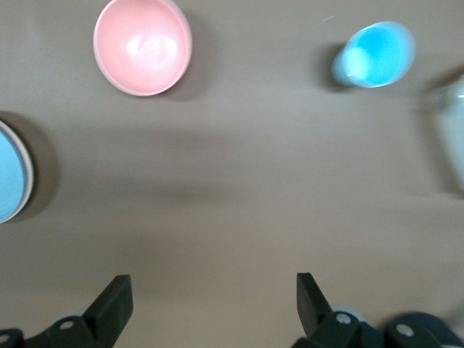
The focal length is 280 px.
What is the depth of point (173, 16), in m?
0.39
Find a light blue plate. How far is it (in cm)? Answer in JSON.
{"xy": [17, 172], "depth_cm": 46.0}
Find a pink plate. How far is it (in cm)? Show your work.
Position in the image: (142, 36)
Endpoints: (93, 47), (191, 47)
Size in the image = 191 - 93 = 98 px
True size: about 13.6 cm
Distance from the camera = focal length * true size / size in the image = 280 * 13.6 / 98 = 38.9 cm
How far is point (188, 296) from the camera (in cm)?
52.6
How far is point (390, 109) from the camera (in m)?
0.45
